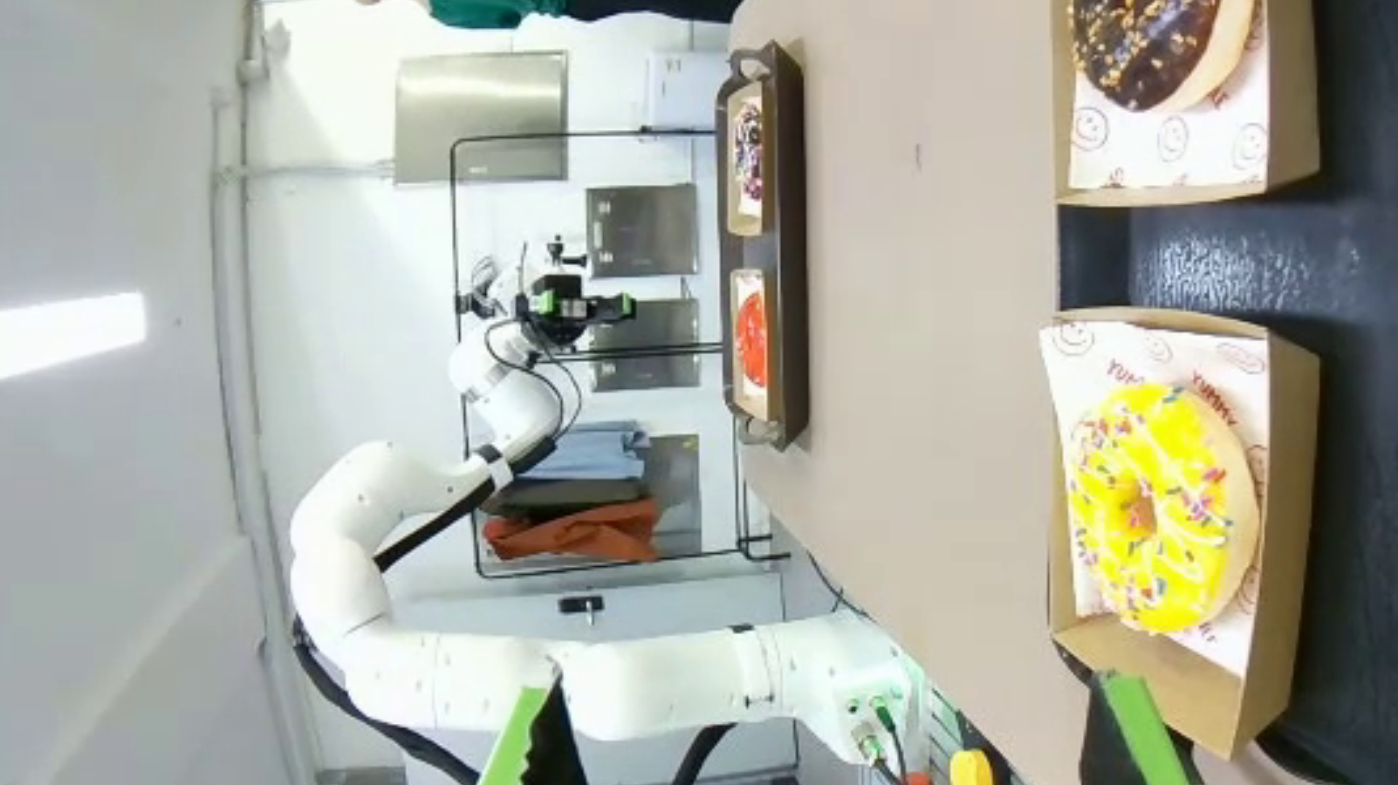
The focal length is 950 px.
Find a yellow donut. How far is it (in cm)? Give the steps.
Position in the image: (1163, 506)
Opposite edges: (1143, 384), (1184, 630)
Size in the image = sqrt((1184 - 1143)**2 + (630 - 384)**2) = 249 px
True size ~ 9.0 cm
Depth = focal length * true size / size in the image = 950 * 9.0 / 249 = 34.3 cm
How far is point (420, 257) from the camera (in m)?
4.023
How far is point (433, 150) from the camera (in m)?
3.953
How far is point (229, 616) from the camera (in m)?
3.340
